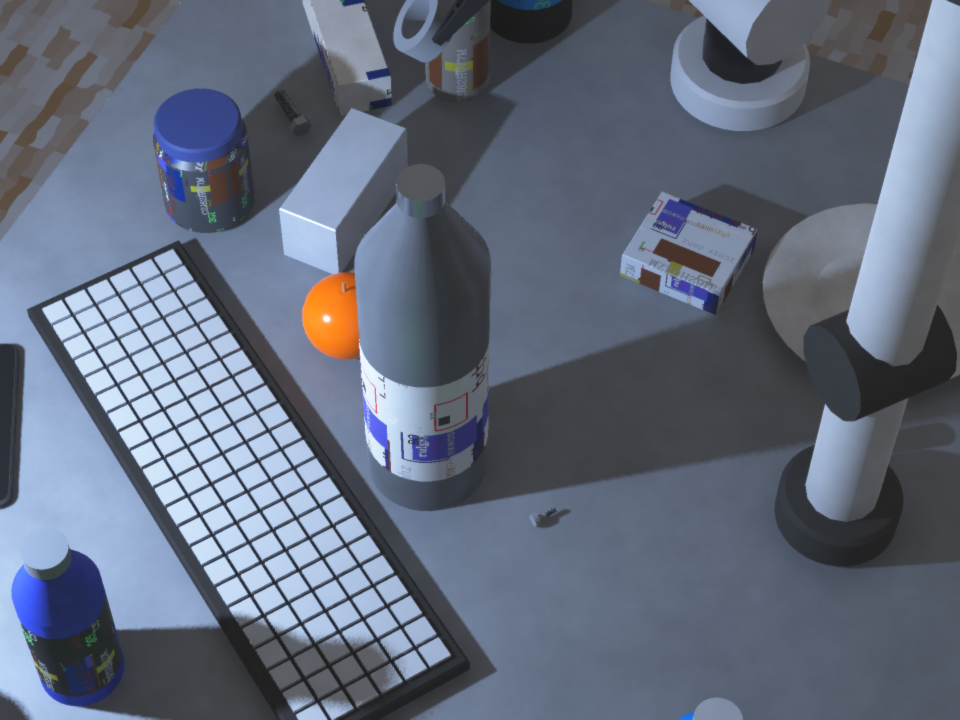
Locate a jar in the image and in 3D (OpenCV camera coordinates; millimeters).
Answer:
(203, 160), at (-209, -151, 1591)

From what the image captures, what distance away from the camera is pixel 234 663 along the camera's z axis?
144.1cm

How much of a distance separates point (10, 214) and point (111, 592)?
1150 mm

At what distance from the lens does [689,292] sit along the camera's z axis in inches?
63.50

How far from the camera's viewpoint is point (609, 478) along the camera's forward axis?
1.531 meters

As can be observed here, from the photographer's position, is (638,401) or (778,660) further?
(638,401)

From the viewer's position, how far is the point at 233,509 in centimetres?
149.4

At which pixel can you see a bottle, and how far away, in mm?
(424, 346), 1351 mm

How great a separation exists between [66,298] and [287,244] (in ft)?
0.572

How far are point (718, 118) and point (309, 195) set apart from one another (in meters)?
0.350

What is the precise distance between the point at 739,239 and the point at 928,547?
28.7cm

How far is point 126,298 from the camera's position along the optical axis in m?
1.604

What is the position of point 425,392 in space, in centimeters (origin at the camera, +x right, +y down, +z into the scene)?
(-3.6, 2.2, 139.3)

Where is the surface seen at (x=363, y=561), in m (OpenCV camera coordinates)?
(-0.082, 0.141, 1.470)

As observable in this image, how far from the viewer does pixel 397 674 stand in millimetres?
1418

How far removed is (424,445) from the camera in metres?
1.444

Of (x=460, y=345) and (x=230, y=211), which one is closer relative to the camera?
(x=460, y=345)

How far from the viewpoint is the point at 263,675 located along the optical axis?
4.660 feet

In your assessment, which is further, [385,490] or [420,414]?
[385,490]
